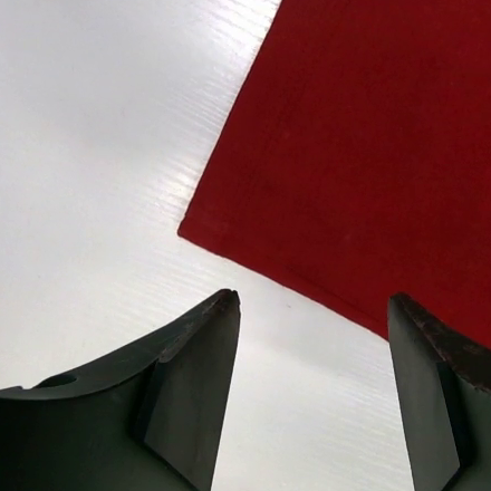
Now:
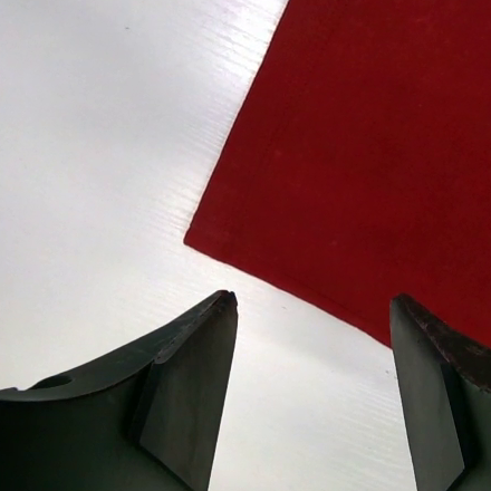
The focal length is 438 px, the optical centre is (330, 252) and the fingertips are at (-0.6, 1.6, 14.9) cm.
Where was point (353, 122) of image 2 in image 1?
[373, 100]
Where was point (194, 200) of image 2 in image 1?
[190, 186]
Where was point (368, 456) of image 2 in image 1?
[375, 463]
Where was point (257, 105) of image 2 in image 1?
[263, 78]
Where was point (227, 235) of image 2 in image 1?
[226, 226]
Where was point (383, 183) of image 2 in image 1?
[404, 171]
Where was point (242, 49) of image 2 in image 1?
[247, 11]
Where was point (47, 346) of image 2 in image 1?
[26, 344]
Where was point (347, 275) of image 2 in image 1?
[360, 272]
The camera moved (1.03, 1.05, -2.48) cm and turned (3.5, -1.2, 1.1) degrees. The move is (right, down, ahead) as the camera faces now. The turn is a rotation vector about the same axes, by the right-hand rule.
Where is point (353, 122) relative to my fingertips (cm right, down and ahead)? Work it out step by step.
Same point in image 1: (373, 100)
Lens distortion: small
Corrected for the turn = (373, 100) rotated by (-3.5, 1.2, -1.1) degrees = (379, 128)
Disparity in x = 379 - 353 = 26 px
Pixels from centre = 379 - 330 = 49 px
Depth = (focal length * move right - pixels from centre * move ahead) / disparity = (438 * 1.03 - 49 * (-2.48)) / 26 = (451.14 - (-121.52)) / 26 = 572.66 / 26 = 22.0 cm
Right of the camera = (x - centre x) * depth / focal length = (353 - 330) * 22.0 / 438 = 1.2 cm
Down from the camera = (y - centre y) * depth / focal length = (122 - 252) * 22.0 / 438 = -6.5 cm
Offset = (right, down, depth) - fingertips = (1.2, -6.5, 22.0) - (-0.6, 1.6, 14.9) = (1.8, -8.1, 7.1) cm
If I closed now, would that point be between the fingertips? no
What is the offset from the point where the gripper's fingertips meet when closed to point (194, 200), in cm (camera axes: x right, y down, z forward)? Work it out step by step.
Same point in image 1: (190, 186)
Lens distortion: small
Corrected for the turn = (190, 186) rotated by (-3.5, 1.2, -1.1) degrees = (200, 216)
Disparity in y = 216 - 200 = 16 px
Pixels from centre = 216 - 252 = -36 px
Depth = (focal length * move down - pixels from centre * move ahead) / disparity = (438 * 1.05 - (-36) * (-2.48)) / 16 = (459.9 - 89.28) / 16 = 370.62 / 16 = 23.2 cm
Right of the camera = (x - centre x) * depth / focal length = (194 - 330) * 23.2 / 438 = -7.2 cm
Down from the camera = (y - centre y) * depth / focal length = (200 - 252) * 23.2 / 438 = -2.8 cm
Offset = (right, down, depth) - fingertips = (-7.2, -2.8, 23.2) - (-0.6, 1.6, 14.9) = (-6.6, -4.4, 8.3) cm
If I closed now, would that point be between the fingertips? no
